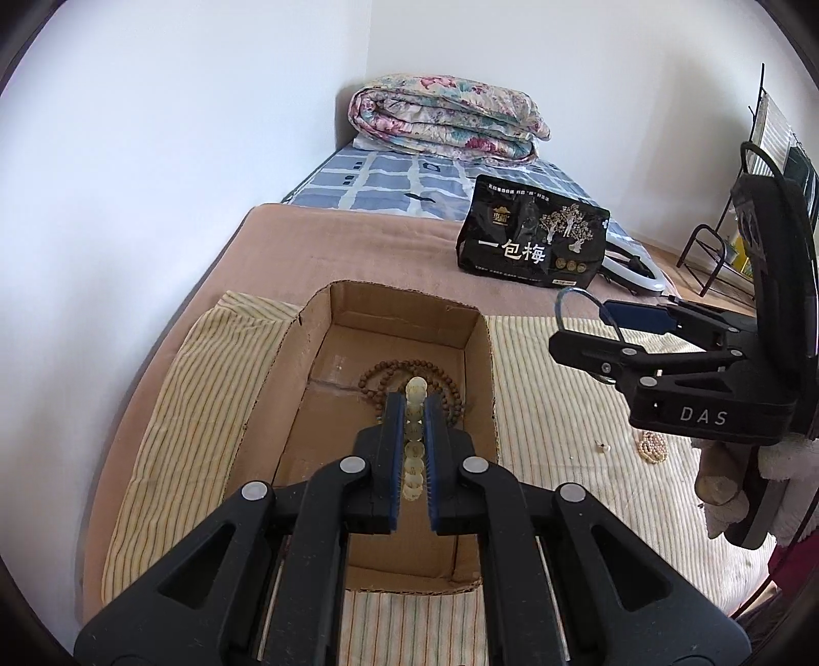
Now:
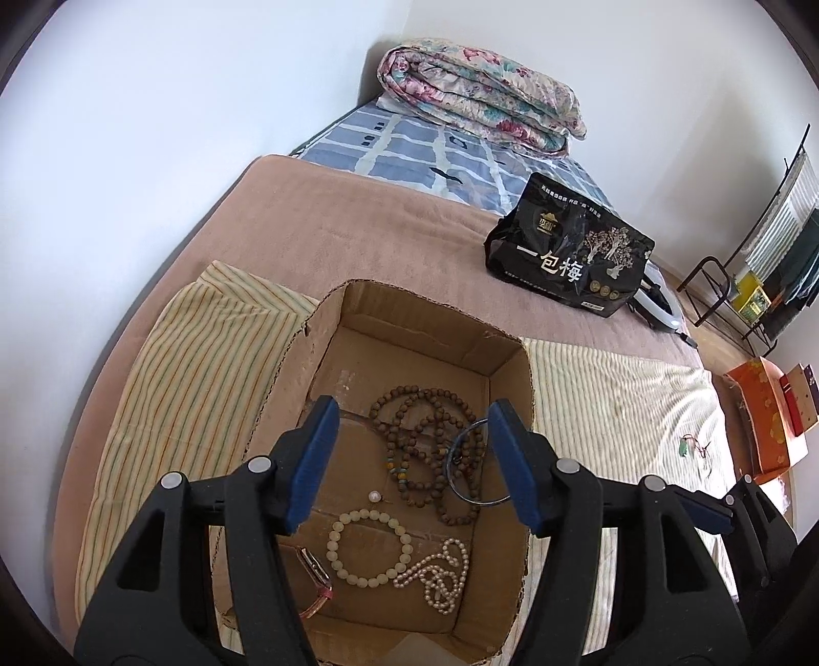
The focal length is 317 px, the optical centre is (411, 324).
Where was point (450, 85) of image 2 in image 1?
[416, 116]
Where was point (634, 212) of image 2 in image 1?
[614, 201]
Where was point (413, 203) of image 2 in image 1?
[388, 225]
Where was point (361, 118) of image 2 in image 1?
[340, 161]
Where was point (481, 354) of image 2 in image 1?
[449, 328]
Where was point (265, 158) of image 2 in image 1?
[259, 207]
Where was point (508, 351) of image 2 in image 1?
[470, 320]
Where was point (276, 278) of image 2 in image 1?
[279, 298]
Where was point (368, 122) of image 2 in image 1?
[347, 163]
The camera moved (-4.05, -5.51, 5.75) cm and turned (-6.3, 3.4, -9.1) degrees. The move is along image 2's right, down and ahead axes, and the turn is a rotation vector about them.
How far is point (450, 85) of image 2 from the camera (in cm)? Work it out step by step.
Match in image 1: (416, 116)
Lens distortion: too large to triangulate
Depth by eye: about 80.7 cm
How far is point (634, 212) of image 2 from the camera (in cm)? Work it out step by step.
Match in image 1: (614, 201)
Lens distortion: too large to triangulate
Depth by eye: about 148.4 cm
